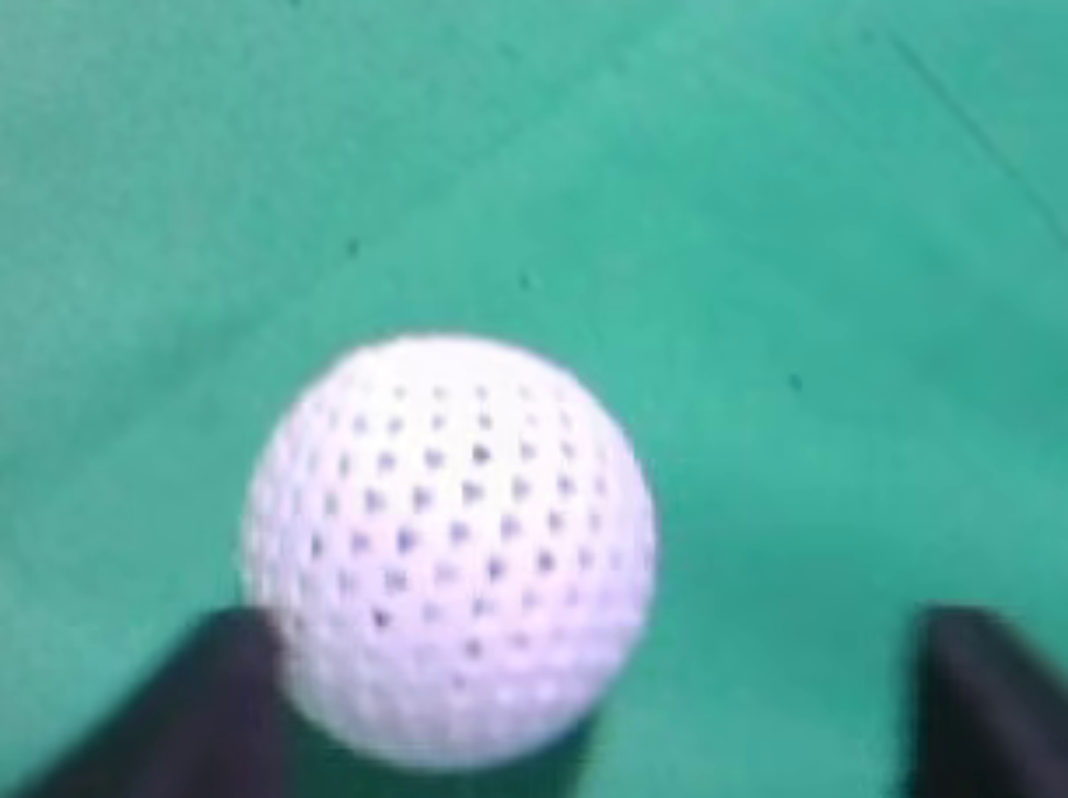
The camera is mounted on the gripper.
Tell me the distance from the viewpoint to the ball. Use a full sentence.
From the viewpoint of this photo, the ball is 15.4 cm away.
width of the ball? Use a full sentence.
The true width of the ball is 3.9 cm.
